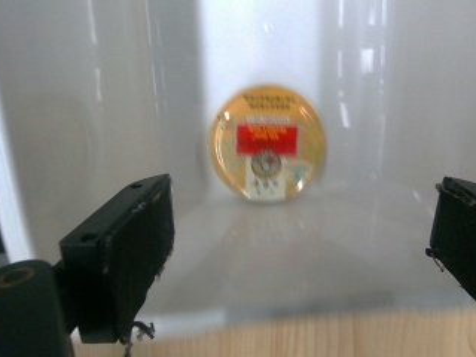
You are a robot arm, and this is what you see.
[request] Planning a pinch grasp on the red label located at column 261, row 137: how wide is it (cm)? Answer in a sentence.
[reply] It measures about 1.6cm.
[request] Give me the range from the camera to the red label located at column 261, row 137. Report lengths in cm. Tell me briefly.
[reply] Close to 21.5cm.
[request] Roughly how long would you say the red label located at column 261, row 137 is (cm)? Answer in a sentence.
[reply] I'd put the red label located at column 261, row 137 at 4.0cm.
